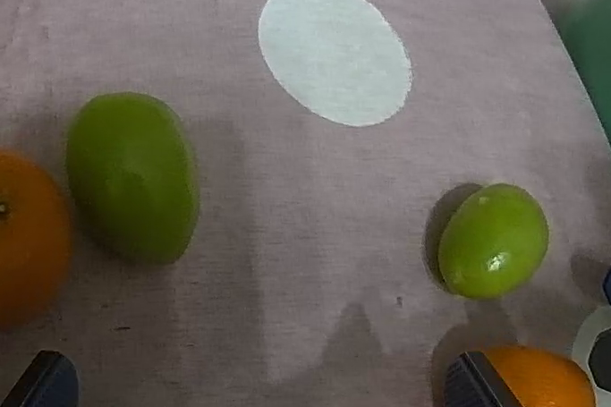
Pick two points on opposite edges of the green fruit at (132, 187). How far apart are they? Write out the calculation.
Real span ~ 4.4 cm
Opposite edges: (120, 92), (143, 264)
Span in pixels = sqrt((143 - 120)**2 + (264 - 92)**2) = 174 px
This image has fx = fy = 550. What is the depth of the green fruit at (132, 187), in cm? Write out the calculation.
Depth = focal length * real span / span in pixels = 550 * 4.4 / 174 = 13.9 cm
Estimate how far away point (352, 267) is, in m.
0.179
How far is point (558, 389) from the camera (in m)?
0.138
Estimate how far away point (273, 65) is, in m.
0.203
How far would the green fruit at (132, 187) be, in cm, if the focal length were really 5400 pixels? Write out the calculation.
Depth = focal length * real span / span in pixels = 5400 * 4.4 / 174 = 136.6 cm
